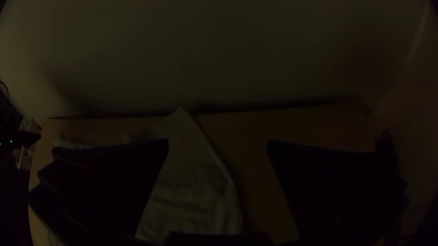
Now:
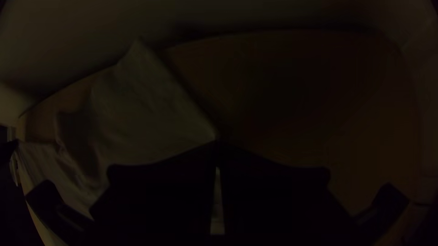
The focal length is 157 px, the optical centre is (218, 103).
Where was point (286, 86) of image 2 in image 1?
[258, 138]
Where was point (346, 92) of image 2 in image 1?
[293, 142]
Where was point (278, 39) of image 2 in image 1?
[259, 117]
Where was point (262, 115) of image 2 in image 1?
[245, 149]
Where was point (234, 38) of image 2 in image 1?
[238, 115]
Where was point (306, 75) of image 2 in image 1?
[269, 134]
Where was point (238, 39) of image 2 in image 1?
[240, 116]
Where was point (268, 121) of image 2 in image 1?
[247, 152]
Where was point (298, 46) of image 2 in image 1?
[269, 120]
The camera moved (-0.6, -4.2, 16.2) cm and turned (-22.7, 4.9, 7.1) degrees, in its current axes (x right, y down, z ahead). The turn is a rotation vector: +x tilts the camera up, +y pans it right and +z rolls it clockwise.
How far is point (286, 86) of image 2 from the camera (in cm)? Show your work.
Same point in image 1: (258, 138)
Lens distortion: too large to triangulate
Depth ≈ 11.9 cm
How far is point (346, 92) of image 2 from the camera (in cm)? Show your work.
Same point in image 1: (293, 142)
Lens distortion: too large to triangulate
Depth ≈ 11.2 cm
